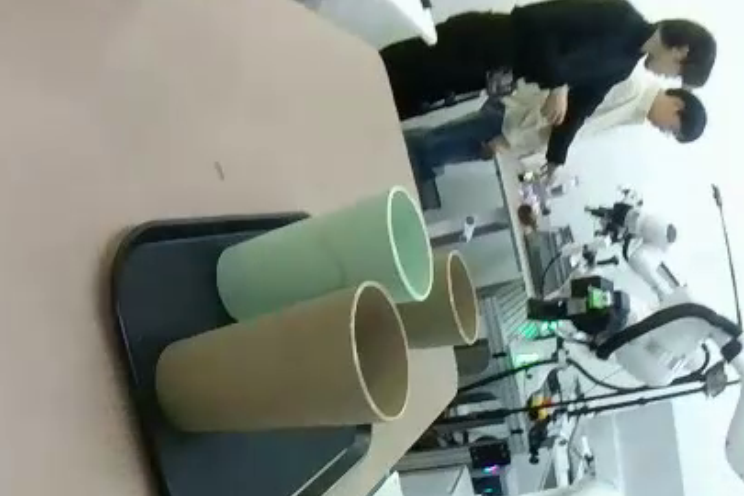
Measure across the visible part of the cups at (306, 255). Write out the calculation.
Real size ≈ 16.8 cm
Opposite edges: (217, 264), (429, 243)
Size in pixels = √((429 − 217)² + (264 − 243)²) = 213 px
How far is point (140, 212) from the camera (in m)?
0.448
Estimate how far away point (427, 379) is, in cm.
93.9
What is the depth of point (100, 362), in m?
0.392
